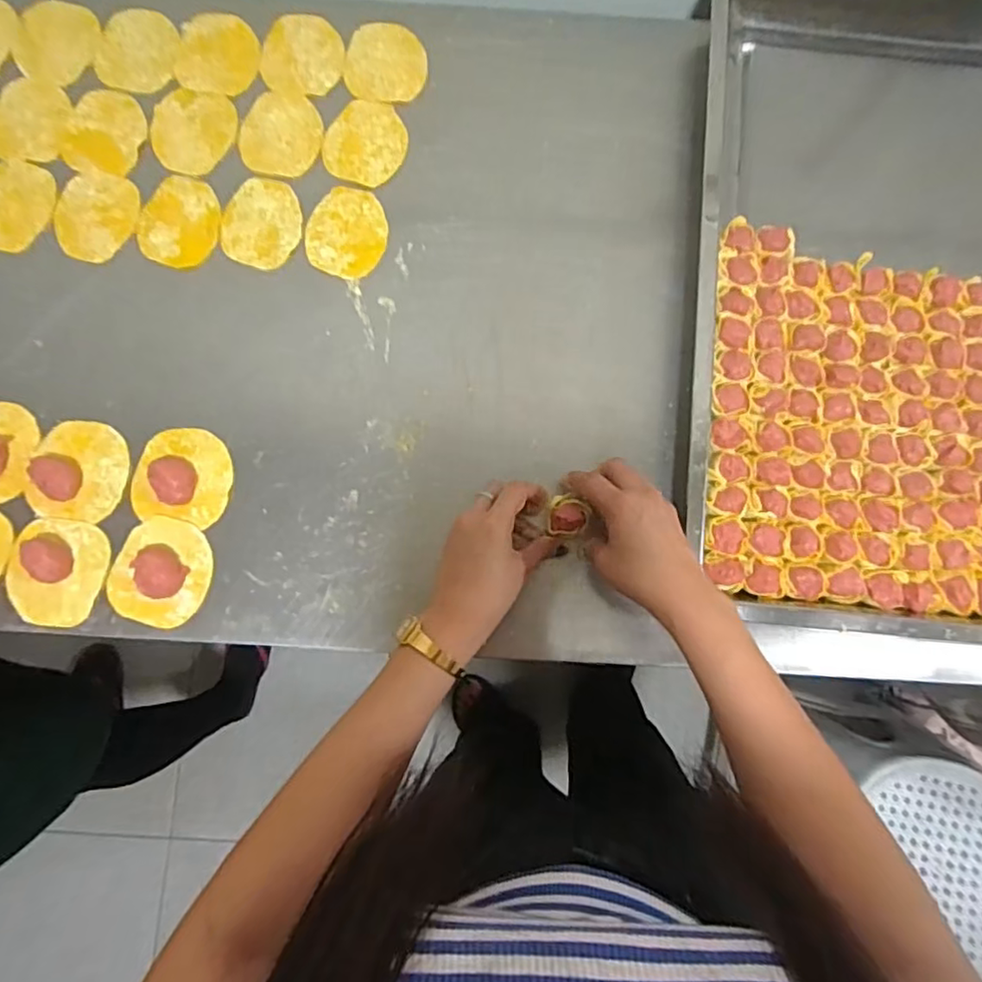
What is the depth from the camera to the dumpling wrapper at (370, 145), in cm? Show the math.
Edge pixels: (365, 100), (365, 188)
Physical size across the line of sight: about 8.2 cm
Size in the image = 188 - 100 = 88 px
Focal length: about 620 px
Distance from the camera = focal length * physical size / size in the image = 620 * 8.2 / 88 = 57.8 cm
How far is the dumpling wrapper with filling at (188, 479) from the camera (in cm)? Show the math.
Edge pixels: (130, 479), (234, 479)
Physical size across the line of sight: about 8.6 cm
Size in the image = 234 - 130 = 104 px
Distance from the camera = focal length * physical size / size in the image = 620 * 8.6 / 104 = 51.3 cm
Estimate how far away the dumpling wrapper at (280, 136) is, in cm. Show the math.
Edge pixels: (280, 92), (280, 179)
Physical size across the line of sight: about 8.0 cm
Size in the image = 179 - 92 = 87 px
Distance from the camera = focal length * physical size / size in the image = 620 * 8.0 / 87 = 57.0 cm
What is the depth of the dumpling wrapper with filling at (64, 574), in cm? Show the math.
Edge pixels: (57, 519), (57, 629)
Physical size across the line of sight: about 8.7 cm
Size in the image = 629 - 519 = 110 px
Distance from the camera = focal length * physical size / size in the image = 620 * 8.7 / 110 = 49.0 cm
